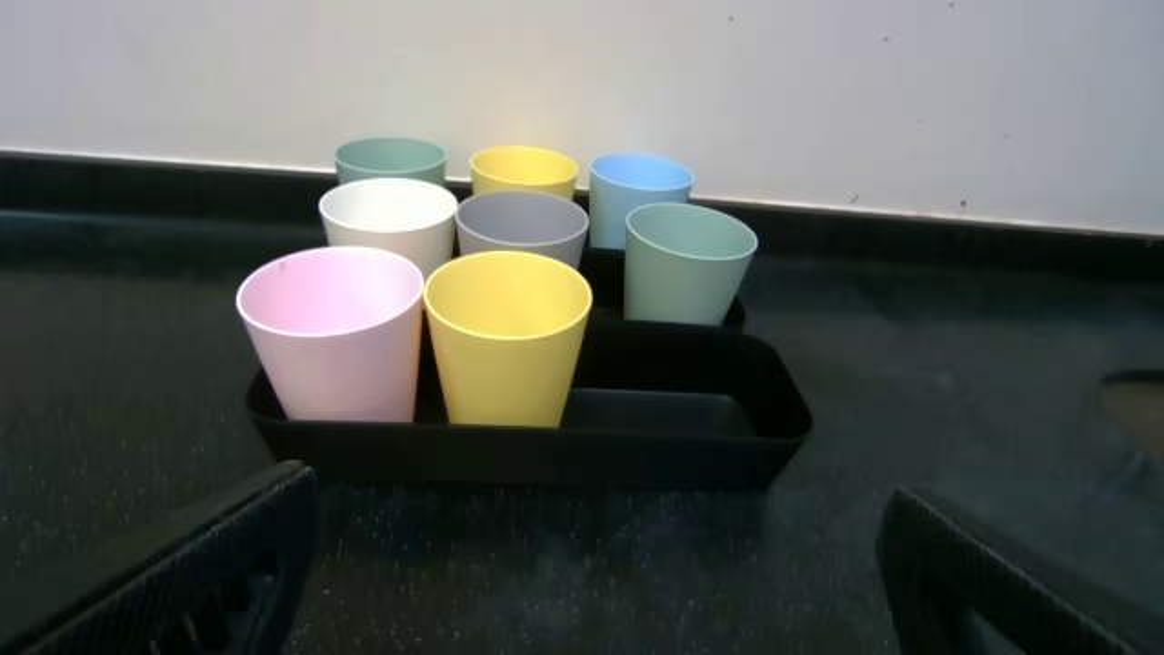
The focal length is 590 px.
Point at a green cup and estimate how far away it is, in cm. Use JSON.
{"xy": [684, 270], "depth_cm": 31.7}
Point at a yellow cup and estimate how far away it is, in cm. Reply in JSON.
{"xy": [506, 299], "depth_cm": 29.5}
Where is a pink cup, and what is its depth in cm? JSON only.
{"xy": [330, 302], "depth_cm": 28.2}
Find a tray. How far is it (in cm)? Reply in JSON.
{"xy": [661, 401], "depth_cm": 34.9}
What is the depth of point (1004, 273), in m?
0.543
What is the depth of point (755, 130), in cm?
47.2
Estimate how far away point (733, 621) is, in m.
0.239
